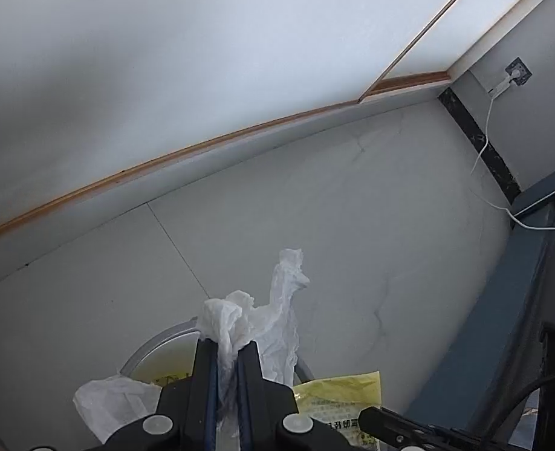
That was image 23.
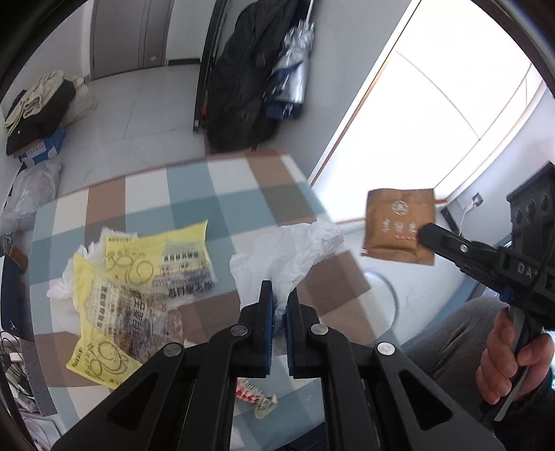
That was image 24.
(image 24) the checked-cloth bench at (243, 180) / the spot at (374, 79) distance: 269 mm
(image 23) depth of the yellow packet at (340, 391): 249 mm
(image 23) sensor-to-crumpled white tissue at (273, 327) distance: 121 mm
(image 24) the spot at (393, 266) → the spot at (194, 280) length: 963 mm
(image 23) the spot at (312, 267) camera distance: 687 mm
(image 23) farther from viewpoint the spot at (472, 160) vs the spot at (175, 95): the spot at (472, 160)
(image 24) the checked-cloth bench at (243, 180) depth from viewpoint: 313 mm
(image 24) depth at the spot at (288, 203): 317 mm
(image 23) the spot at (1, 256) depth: 375 mm
